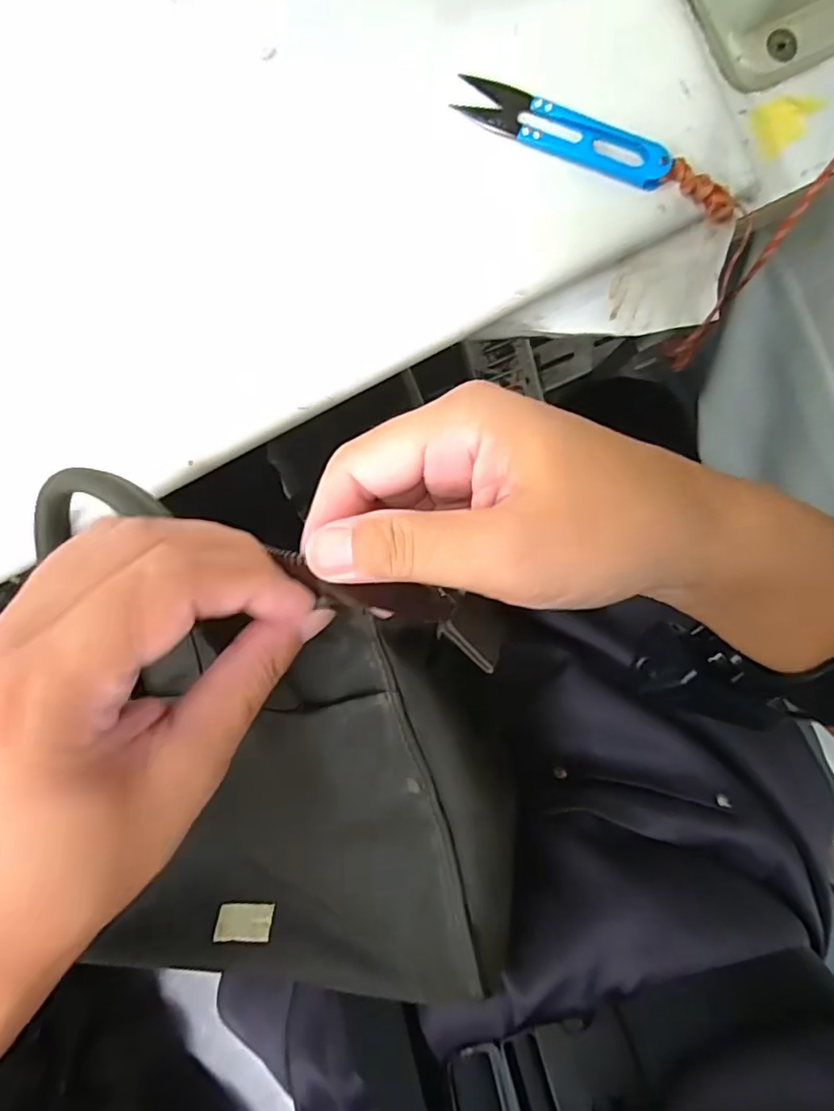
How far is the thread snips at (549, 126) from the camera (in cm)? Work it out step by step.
Opposite edges: (461, 79), (673, 161)
Physical span ≈ 10.4 cm
Span in pixels = √((673 − 461)² + (161 − 79)²) = 227 px
Focal length ≈ 570 px
Distance from the camera = focal length × physical span / span in pixels = 570 × 10.4 / 227 = 26.1 cm
